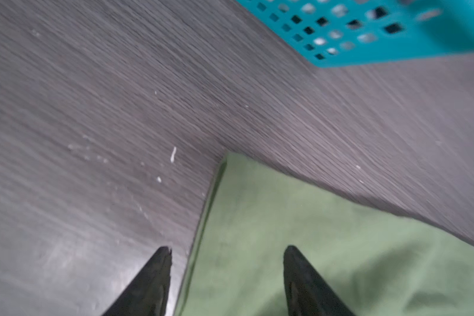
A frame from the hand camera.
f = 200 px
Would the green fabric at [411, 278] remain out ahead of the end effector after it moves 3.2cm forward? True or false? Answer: true
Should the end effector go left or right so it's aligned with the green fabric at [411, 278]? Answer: right
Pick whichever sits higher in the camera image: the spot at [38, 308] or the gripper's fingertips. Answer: the gripper's fingertips
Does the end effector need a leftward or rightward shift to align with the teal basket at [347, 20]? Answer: right
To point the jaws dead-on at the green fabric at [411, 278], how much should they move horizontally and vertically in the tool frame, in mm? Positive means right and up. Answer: (182, -102)
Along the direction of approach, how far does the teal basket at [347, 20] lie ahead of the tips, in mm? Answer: 60
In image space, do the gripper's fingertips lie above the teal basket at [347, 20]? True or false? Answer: false
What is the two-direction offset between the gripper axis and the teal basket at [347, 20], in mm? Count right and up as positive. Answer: (67, 97)
